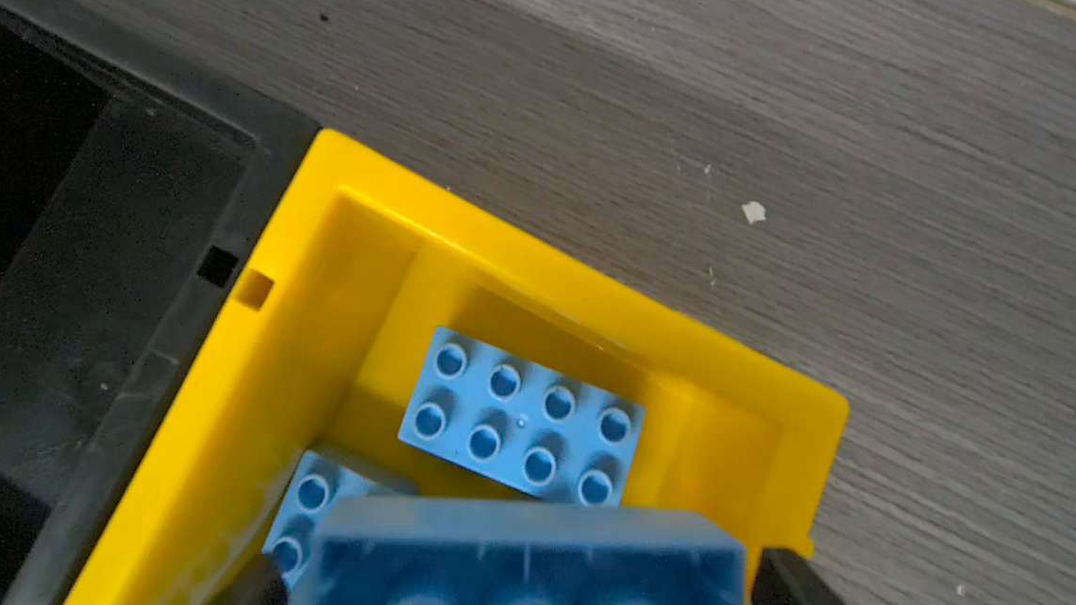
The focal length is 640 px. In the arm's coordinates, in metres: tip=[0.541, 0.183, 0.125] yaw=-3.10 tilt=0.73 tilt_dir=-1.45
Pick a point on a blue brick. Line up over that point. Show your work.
Blue brick: pixel (530, 428)
Spot straight below the gripper: (541, 500)
Error right in the image ≈ -0.003 m
Error up in the image ≈ 0.017 m
Image right, in the arm's axes = (cos(yaw), sin(yaw)) = (cos(-3.10), sin(-3.10)) = (-0.999, -0.042)
Image up, in the arm's axes = (-sin(yaw), cos(yaw)) = (0.042, -0.999)
Move = error right × image right + error up × image up = -0.003 × (-0.999, -0.042) + 0.017 × (0.042, -0.999) = (0.004, -0.017) m
Target = tip + move = (0.541, 0.183) + (0.004, -0.017) = (0.545, 0.166) m
Distance to move = √(0.004² + (-0.017)²) = 0.017 m
Already lined up (within 0.02 m)? 0.017 < 0.02, so yes
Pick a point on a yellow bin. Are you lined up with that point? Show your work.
Yellow bin: pixel (329, 385)
Spot straight below the gripper: (541, 500)
Error right in the image ≈ -0.059 m
Error up in the image ≈ 0.028 m
Image right, in the arm's axes = (cos(yaw), sin(yaw)) = (cos(-3.10), sin(-3.10)) = (-0.999, -0.042)
Image up, in the arm's axes = (-sin(yaw), cos(yaw)) = (0.042, -0.999)
Move = error right × image right + error up × image up = -0.059 × (-0.999, -0.042) + 0.028 × (0.042, -0.999) = (0.060, -0.025) m
Target = tip + move = (0.541, 0.183) + (0.060, -0.025) = (0.601, 0.158) m
Distance to move = √(0.060² + (-0.025)²) = 0.065 m
Lined up (within 0.02 m)? 0.065 ≥ 0.02, so no
